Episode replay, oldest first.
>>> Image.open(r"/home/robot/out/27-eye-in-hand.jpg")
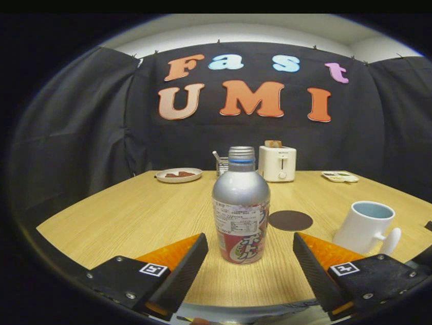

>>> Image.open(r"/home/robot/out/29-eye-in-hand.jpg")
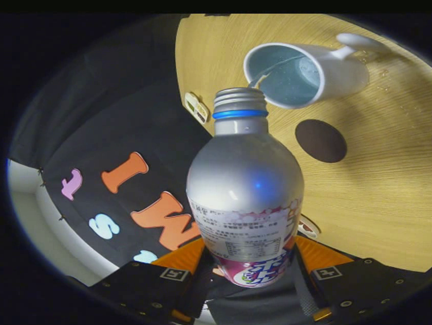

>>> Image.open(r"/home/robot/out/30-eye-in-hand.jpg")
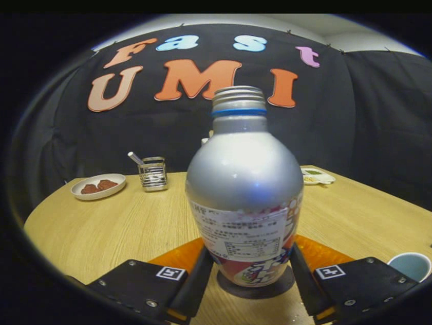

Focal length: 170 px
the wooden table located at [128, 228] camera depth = 24.2 cm
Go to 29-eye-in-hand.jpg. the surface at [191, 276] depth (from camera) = 7.3 cm
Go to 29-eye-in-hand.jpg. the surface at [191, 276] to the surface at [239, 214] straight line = 5.3 cm
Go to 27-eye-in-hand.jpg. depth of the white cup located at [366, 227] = 13.0 cm
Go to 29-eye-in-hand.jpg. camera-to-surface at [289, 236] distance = 8.3 cm
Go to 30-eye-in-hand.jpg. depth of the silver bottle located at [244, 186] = 7.1 cm
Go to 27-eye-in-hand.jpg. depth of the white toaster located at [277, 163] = 54.9 cm
